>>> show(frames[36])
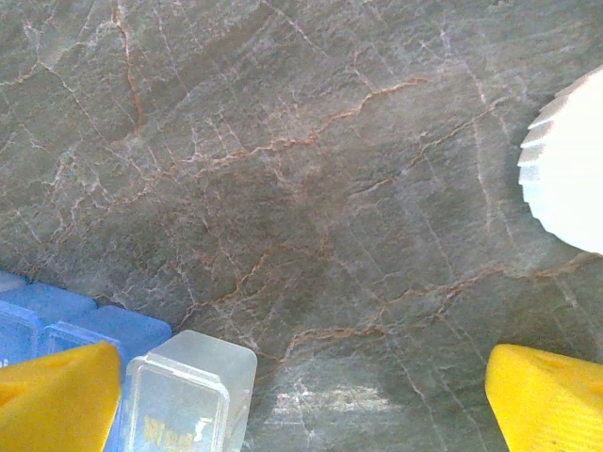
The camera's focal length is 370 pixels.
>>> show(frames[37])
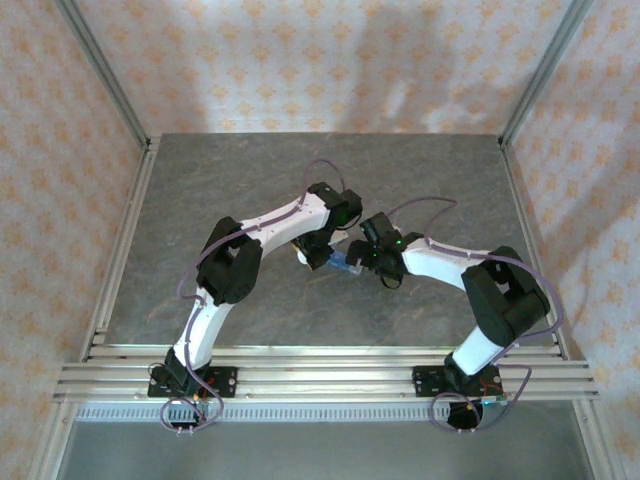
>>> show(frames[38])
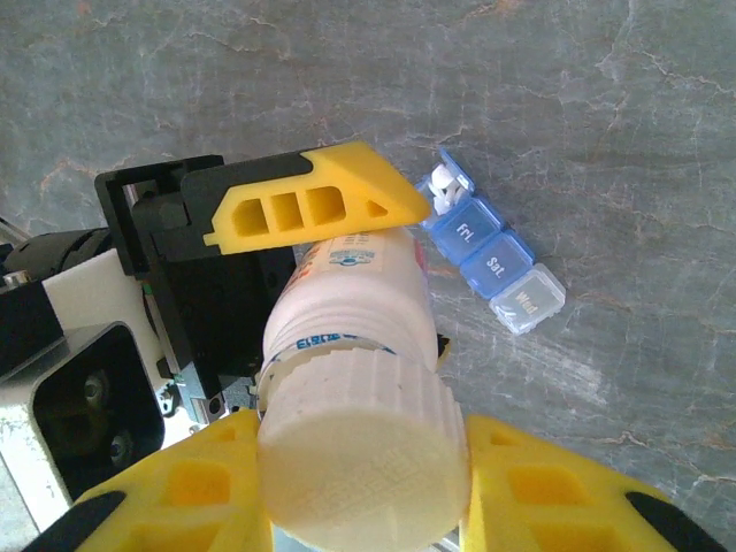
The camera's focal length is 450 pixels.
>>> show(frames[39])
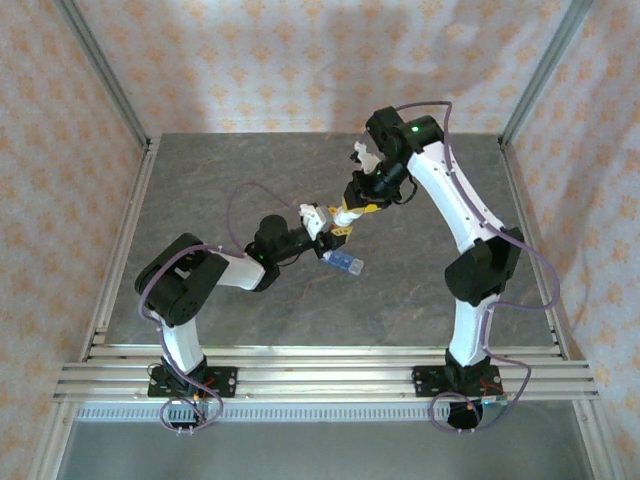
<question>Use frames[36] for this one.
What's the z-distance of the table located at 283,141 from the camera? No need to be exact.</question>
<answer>10cm</answer>
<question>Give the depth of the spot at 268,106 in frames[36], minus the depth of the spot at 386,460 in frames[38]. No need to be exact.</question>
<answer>3cm</answer>
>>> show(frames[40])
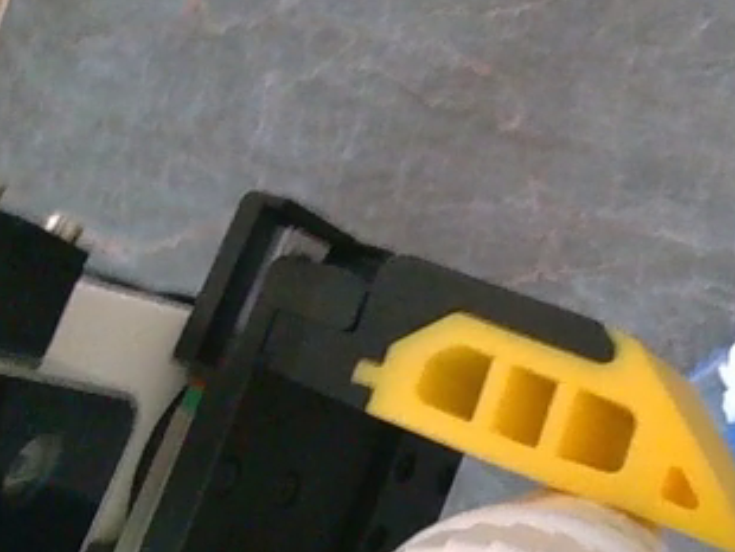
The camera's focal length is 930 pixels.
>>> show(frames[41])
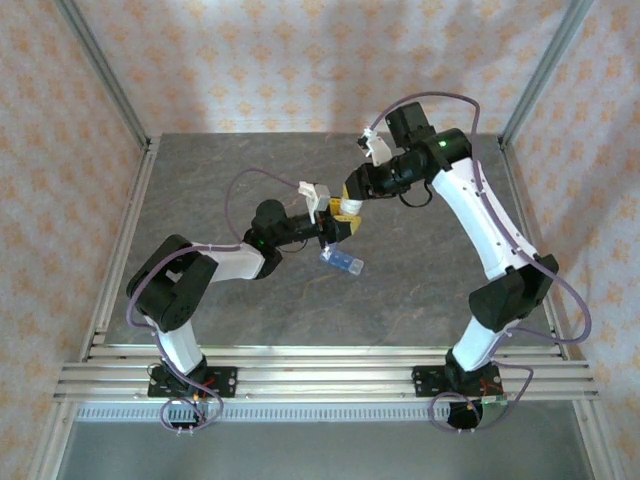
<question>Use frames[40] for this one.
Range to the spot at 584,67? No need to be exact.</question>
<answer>39cm</answer>
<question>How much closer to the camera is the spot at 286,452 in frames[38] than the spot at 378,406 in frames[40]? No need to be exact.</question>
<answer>7cm</answer>
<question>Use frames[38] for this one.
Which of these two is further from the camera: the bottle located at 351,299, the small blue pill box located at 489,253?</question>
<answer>the small blue pill box</answer>
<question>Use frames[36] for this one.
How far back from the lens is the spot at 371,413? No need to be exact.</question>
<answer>10cm</answer>
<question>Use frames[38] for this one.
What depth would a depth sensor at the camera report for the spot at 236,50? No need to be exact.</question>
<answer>34cm</answer>
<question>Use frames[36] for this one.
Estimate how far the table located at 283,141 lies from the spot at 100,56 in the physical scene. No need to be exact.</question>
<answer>6cm</answer>
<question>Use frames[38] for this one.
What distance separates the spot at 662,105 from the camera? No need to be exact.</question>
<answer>23cm</answer>
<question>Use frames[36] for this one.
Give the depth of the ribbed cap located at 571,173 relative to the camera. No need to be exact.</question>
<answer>7cm</answer>
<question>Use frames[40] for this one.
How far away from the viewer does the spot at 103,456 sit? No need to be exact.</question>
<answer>13cm</answer>
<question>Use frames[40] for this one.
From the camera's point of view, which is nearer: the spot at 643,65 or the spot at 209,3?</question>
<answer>the spot at 643,65</answer>
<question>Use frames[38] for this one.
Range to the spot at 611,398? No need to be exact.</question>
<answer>29cm</answer>
